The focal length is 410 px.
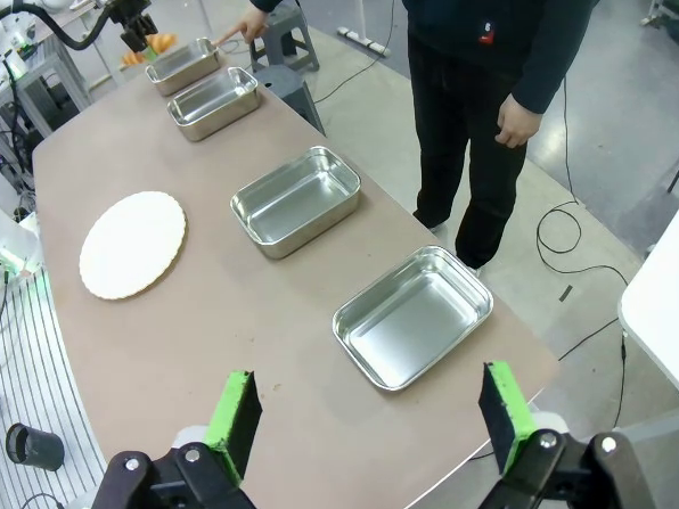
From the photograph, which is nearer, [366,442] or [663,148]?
[366,442]

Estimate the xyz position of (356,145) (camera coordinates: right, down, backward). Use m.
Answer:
(0.082, -0.550, -2.024)

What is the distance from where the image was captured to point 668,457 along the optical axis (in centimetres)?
102.7

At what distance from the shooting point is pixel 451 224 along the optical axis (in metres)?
1.670

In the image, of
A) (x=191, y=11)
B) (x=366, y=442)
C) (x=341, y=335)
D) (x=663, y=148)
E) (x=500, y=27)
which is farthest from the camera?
(x=191, y=11)

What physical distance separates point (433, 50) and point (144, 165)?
687 mm

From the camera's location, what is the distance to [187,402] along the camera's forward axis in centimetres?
51.7

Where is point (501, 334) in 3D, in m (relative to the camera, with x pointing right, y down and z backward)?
(0.218, 0.107, -0.518)

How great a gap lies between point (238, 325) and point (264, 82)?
1353 mm

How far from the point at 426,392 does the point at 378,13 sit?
10.021ft

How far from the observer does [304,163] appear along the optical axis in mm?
665

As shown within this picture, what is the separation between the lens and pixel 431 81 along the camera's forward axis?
38.11 inches

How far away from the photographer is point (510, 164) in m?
1.017

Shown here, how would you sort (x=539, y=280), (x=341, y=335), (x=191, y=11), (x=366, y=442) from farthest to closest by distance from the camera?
(x=191, y=11), (x=539, y=280), (x=341, y=335), (x=366, y=442)

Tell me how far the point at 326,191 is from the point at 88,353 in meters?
0.482

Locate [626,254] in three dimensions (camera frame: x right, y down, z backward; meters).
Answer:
(1.240, -0.006, -1.484)

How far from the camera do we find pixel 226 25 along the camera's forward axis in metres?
2.938

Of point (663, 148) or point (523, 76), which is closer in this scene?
point (523, 76)

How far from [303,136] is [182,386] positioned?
496mm

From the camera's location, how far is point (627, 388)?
3.938 feet

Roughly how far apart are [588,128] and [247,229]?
2093mm

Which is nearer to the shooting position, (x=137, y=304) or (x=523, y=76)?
(x=137, y=304)

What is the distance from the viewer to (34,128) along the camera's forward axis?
1.912m
